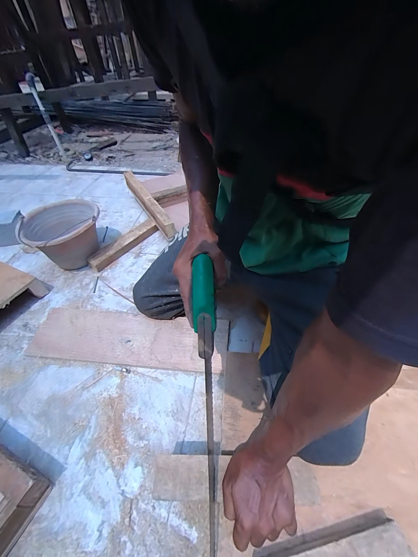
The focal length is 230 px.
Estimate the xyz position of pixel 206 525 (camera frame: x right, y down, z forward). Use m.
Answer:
(-0.005, 0.420, 0.390)

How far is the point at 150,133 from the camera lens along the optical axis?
81.59 inches

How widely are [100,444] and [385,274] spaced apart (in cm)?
58.3

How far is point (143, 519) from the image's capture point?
398 mm

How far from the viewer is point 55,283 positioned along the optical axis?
2.599 feet

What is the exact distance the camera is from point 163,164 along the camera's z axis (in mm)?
1635

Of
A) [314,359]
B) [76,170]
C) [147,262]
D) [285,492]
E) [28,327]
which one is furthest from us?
[76,170]

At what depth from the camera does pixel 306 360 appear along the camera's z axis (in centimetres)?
24.1

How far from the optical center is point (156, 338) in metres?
0.62

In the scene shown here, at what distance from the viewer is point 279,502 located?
311mm

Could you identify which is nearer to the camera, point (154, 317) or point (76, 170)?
point (154, 317)

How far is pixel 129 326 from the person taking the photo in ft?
2.14

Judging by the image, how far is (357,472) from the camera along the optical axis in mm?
373

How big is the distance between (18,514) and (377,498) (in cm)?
57.3

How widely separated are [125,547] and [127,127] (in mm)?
2629

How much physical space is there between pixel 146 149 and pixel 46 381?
179.9cm

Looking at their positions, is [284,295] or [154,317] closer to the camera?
[284,295]

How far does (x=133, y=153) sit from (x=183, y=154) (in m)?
1.63

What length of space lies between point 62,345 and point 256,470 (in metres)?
0.56

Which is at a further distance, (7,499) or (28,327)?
(28,327)

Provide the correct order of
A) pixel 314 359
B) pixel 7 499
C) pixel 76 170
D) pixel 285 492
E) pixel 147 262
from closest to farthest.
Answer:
pixel 314 359 < pixel 285 492 < pixel 7 499 < pixel 147 262 < pixel 76 170

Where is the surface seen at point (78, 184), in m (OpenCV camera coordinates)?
(-0.752, -0.541, 1.329)

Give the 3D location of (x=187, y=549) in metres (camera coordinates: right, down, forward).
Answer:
(-0.035, 0.442, 0.374)
